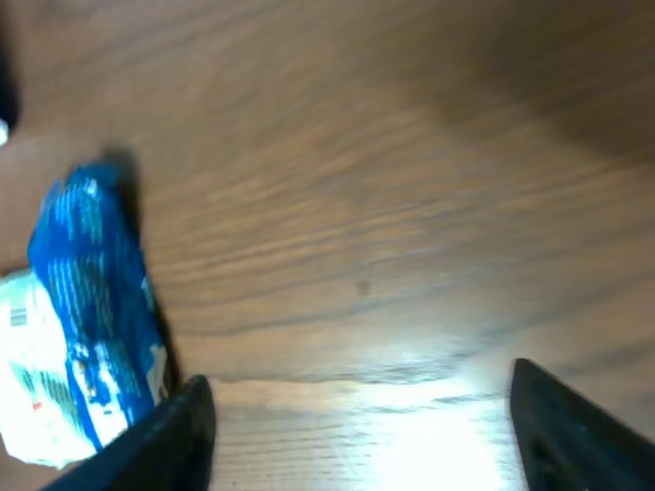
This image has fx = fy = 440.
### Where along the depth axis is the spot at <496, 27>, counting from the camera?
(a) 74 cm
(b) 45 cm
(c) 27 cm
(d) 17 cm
(d) 17 cm

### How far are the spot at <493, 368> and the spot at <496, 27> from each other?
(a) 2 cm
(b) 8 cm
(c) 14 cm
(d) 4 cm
(c) 14 cm

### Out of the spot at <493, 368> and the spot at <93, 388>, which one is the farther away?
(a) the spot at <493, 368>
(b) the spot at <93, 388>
(b) the spot at <93, 388>

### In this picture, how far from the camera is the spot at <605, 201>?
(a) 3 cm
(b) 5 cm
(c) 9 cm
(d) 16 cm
(d) 16 cm

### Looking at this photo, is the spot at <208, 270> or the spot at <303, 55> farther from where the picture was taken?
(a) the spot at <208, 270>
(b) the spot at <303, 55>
(a) the spot at <208, 270>

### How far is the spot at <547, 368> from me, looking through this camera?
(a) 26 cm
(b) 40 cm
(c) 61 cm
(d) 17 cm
(d) 17 cm

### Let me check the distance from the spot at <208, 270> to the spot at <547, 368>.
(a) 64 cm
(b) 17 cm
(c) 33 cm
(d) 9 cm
(b) 17 cm

